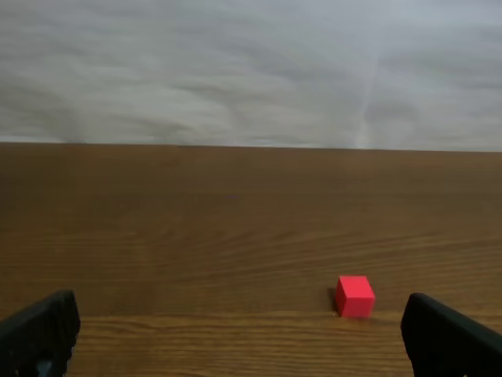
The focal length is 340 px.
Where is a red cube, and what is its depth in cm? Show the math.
Position in the image: (356, 297)
Edges: (355, 276), (355, 316)
Apparent size = 316 - 276 = 40 px
Physical size: about 3.5 cm
Distance = focal length * physical size / apparent size = 340 * 3.5 / 40 = 29.8 cm
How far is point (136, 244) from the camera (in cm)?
38.7
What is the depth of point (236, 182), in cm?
52.4
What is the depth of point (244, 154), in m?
0.619
